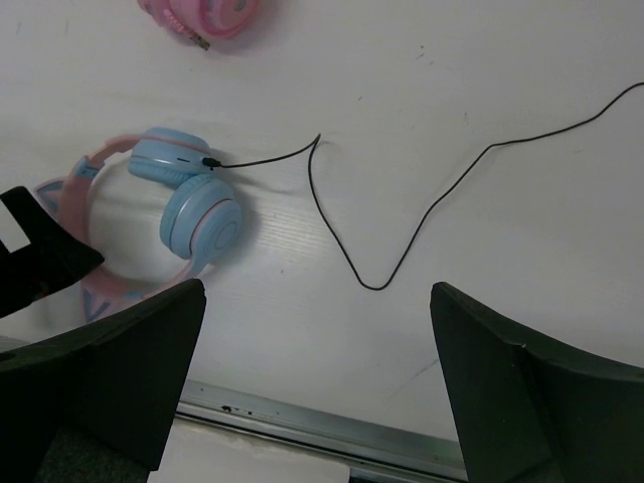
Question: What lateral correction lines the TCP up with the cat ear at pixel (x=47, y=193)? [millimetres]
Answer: My estimate is 318 mm left.

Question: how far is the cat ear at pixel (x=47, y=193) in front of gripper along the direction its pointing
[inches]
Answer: I'd say 9.5 in.

